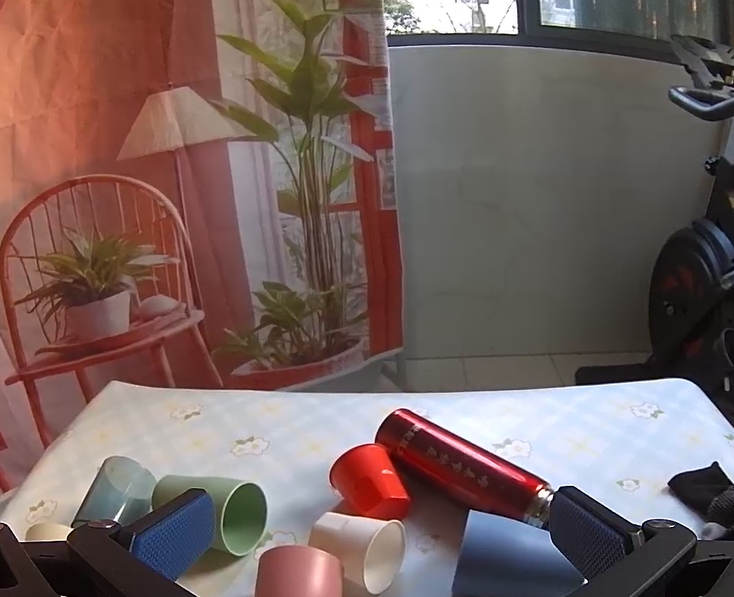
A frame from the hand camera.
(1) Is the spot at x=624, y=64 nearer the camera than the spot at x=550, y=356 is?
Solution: Yes.
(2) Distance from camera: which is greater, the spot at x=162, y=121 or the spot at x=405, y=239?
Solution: Comparing the spot at x=162, y=121 with the spot at x=405, y=239, the object at greater depth is the spot at x=405, y=239.
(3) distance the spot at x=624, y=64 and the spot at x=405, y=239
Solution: From the spot at x=624, y=64 to the spot at x=405, y=239 it is 2.8 ft.
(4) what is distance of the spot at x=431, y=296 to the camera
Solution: The spot at x=431, y=296 lies at roughly 5.2 ft from the camera.
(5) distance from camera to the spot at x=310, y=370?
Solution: Looking through the camera, the spot at x=310, y=370 is about 4.1 ft away.
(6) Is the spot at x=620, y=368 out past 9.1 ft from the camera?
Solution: No.
